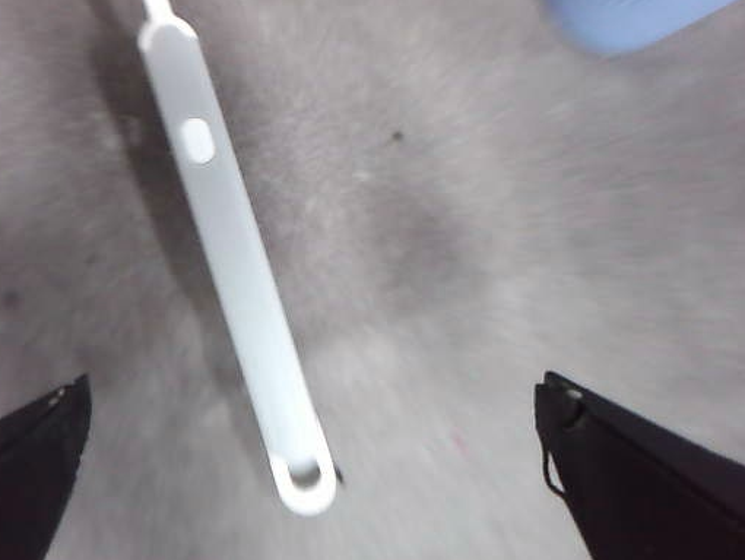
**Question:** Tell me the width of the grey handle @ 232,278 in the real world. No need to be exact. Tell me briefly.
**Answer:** Somewhere near 2 cm.

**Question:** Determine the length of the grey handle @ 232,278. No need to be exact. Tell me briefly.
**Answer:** I make the grey handle @ 232,278 about 17 cm.

